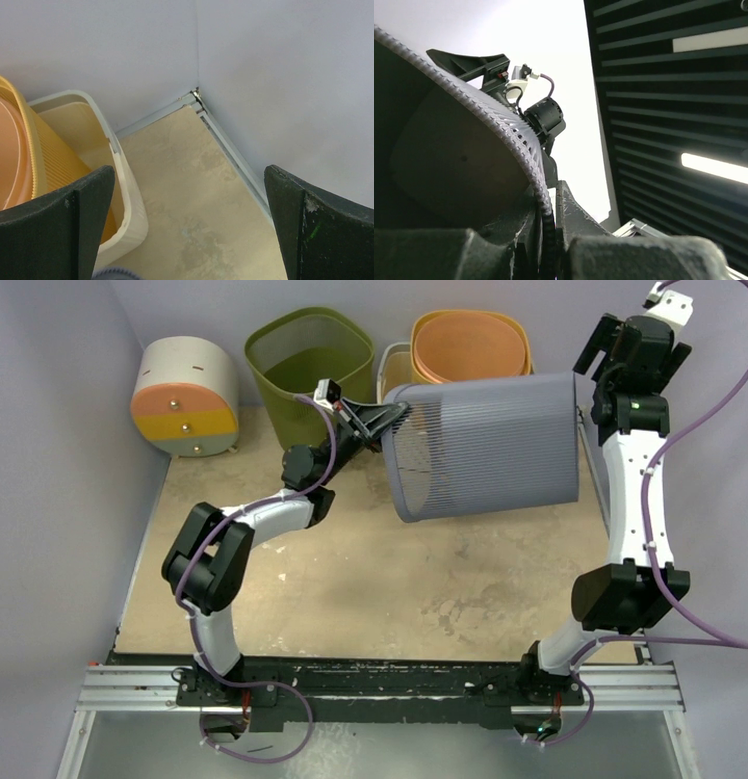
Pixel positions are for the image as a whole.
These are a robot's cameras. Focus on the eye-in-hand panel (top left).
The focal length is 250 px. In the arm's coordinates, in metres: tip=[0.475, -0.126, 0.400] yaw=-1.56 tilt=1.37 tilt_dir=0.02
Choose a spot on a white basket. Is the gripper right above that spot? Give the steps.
White basket: pixel (126, 193)
Spot straight below the gripper: (203, 241)
Gap right in the image ~ -0.096 m
Gap up in the image ~ 0.040 m
Image right, in the arm's axes = (cos(yaw), sin(yaw)) = (cos(-1.56), sin(-1.56)) = (0.011, -1.000)
Image up, in the arm's axes = (-sin(yaw), cos(yaw)) = (1.000, 0.011)
Move = gap right * image right + gap up * image up = -0.096 * (0.011, -1.000) + 0.040 * (1.000, 0.011) = (0.039, 0.096) m
New position = tip + move = (0.475, -0.126) + (0.039, 0.096) = (0.514, -0.030) m
Distance to move = sqrt(0.039**2 + 0.096**2) = 0.104 m
Lined up (within 0.02 m)? 0.104 >= 0.02, so no
